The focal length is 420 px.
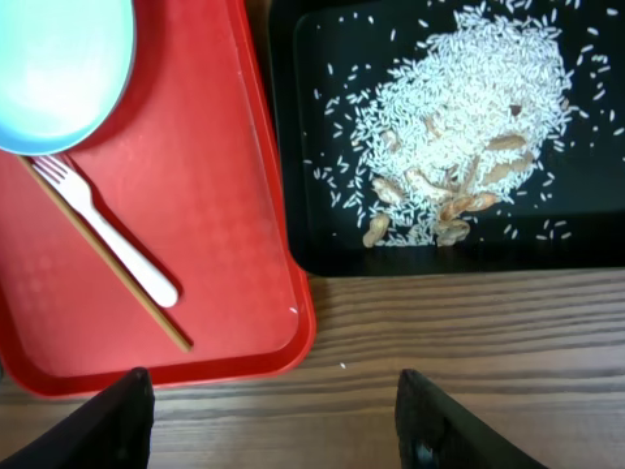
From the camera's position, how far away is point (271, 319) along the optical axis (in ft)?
1.096

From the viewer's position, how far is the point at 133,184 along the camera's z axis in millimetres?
324

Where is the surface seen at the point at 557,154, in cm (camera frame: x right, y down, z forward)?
(15.6, -5.1, 28.4)

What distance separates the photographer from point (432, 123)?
0.287 m

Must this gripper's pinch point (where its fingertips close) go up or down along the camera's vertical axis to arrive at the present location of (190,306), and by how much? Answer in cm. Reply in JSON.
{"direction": "down", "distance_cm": 2.5}

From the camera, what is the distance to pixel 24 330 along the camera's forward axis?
1.209 ft

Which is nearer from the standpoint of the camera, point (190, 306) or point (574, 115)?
point (574, 115)

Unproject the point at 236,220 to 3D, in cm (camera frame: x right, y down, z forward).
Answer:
(-5.9, -1.0, 32.0)

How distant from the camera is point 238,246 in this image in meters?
0.324

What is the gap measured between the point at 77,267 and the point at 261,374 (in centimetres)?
18.2

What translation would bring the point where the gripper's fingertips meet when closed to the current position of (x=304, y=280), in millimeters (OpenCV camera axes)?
(2, -1, 216)

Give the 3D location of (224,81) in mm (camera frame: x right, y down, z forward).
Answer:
(-64, -110, 299)

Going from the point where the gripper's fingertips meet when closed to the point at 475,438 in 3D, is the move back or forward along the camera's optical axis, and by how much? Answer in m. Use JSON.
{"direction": "back", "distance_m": 0.029}

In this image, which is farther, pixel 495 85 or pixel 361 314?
pixel 361 314

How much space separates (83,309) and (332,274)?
0.749 feet

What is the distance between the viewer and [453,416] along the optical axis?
0.072m

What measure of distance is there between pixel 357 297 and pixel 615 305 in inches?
6.73

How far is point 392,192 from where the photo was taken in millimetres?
300

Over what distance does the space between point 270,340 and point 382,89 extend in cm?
20.6

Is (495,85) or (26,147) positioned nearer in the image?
(495,85)

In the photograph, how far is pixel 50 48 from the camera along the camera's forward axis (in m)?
0.304

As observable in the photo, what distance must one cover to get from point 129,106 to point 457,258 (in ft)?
0.861

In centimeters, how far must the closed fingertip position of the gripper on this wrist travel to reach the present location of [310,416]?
27.9

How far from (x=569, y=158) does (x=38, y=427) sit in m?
0.509

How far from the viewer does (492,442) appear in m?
0.065

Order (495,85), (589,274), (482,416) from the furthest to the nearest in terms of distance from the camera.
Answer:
(482,416) → (589,274) → (495,85)

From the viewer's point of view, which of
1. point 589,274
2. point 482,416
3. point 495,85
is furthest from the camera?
point 482,416
